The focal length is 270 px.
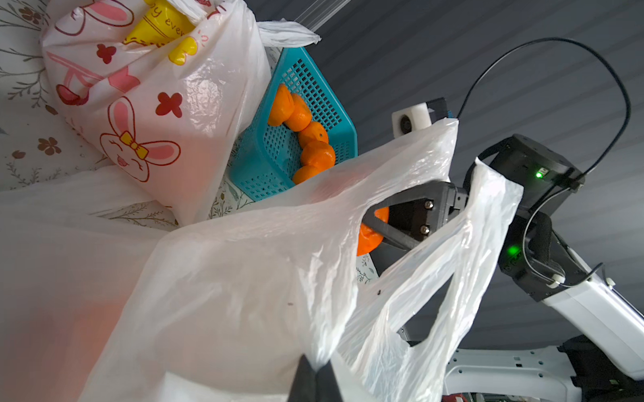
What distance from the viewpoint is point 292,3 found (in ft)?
2.233

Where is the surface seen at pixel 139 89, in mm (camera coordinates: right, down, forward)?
(-162, -92, 238)

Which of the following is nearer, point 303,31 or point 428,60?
point 303,31

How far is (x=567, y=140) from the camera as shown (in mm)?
590

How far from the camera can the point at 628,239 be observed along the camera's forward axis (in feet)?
1.901

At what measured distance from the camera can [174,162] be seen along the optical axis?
0.263 metres

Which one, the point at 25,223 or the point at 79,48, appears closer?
the point at 25,223

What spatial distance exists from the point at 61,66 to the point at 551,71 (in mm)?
788

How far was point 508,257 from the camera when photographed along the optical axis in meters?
0.297

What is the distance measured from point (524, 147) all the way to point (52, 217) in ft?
1.368

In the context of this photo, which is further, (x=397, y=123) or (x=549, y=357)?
(x=549, y=357)

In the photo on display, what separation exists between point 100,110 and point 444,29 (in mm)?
685

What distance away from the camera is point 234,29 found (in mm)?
266

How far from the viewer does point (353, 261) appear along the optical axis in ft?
0.387

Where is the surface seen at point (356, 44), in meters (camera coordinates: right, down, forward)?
(0.088, -0.378, 0.724)

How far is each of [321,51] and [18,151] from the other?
0.692 meters

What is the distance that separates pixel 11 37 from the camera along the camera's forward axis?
0.244 m
